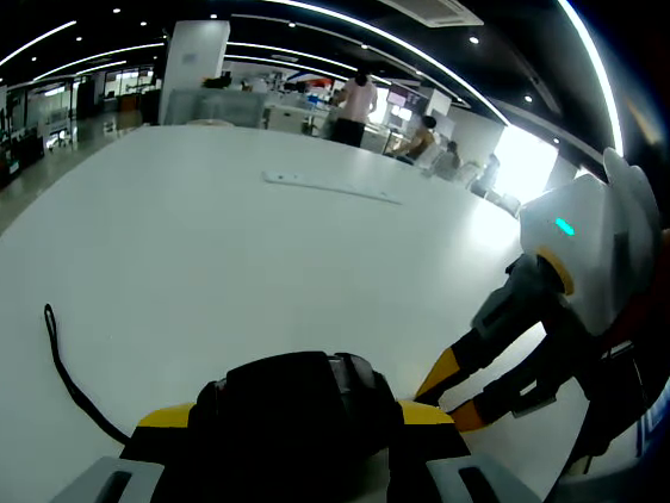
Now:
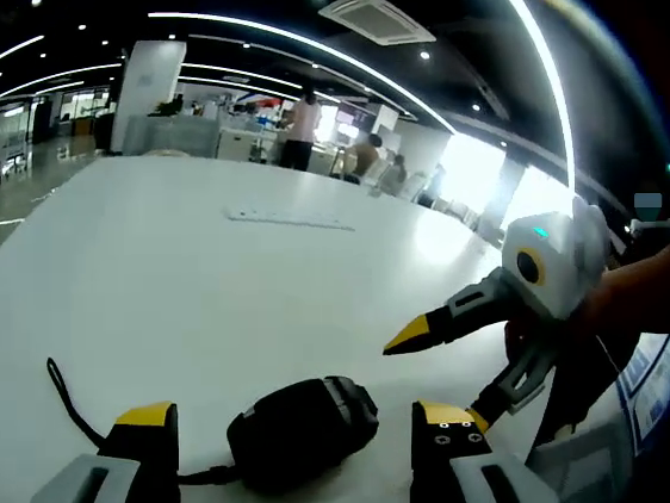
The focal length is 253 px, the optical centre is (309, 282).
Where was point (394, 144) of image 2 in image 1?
[447, 130]
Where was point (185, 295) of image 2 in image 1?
[203, 252]
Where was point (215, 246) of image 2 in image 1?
[246, 206]
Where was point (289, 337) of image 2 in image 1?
[313, 308]
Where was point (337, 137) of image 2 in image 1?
[390, 119]
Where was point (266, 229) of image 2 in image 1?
[306, 194]
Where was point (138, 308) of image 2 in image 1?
[150, 263]
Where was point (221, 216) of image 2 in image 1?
[258, 179]
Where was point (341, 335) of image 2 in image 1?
[376, 312]
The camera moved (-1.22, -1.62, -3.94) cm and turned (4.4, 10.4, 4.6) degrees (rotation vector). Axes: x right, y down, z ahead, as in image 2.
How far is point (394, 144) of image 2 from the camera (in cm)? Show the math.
Match in image 1: (447, 130)
Lens distortion: too large to triangulate
Estimated depth: about 545.2 cm
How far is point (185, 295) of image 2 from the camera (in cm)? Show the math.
Match in image 1: (203, 252)
Lens distortion: too large to triangulate
Estimated depth: about 25.7 cm
